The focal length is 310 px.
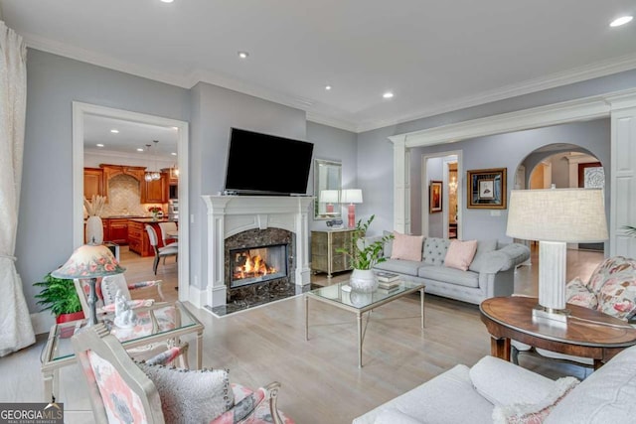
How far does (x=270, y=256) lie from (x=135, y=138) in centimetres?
474

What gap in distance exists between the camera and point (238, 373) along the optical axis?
2457mm

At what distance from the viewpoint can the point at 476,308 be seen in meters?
3.96

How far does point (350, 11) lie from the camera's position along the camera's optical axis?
268 cm

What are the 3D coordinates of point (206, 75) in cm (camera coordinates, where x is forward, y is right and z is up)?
(391, -139, 170)

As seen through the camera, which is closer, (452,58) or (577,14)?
(577,14)

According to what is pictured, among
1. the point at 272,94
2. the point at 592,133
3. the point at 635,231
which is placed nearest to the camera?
the point at 635,231

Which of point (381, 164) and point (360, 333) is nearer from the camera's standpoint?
point (360, 333)

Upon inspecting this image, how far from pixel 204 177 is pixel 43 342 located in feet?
7.51

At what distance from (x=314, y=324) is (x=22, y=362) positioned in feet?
8.43

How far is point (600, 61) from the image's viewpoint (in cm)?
366

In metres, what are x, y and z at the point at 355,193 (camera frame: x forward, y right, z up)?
(5.93, 0.70, 0.36)

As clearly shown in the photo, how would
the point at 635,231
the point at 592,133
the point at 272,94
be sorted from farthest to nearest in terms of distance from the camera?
1. the point at 592,133
2. the point at 272,94
3. the point at 635,231

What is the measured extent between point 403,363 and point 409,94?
3764 millimetres

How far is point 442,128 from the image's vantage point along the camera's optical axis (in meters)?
5.14

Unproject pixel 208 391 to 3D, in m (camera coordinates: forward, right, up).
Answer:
(1.06, -0.37, -0.61)

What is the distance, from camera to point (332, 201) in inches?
235

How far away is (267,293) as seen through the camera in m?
4.61

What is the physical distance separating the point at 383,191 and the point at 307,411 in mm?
4679

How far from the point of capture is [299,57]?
3525mm

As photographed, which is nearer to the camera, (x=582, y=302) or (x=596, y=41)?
(x=582, y=302)

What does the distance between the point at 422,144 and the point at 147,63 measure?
4273mm

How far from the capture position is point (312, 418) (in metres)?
1.95
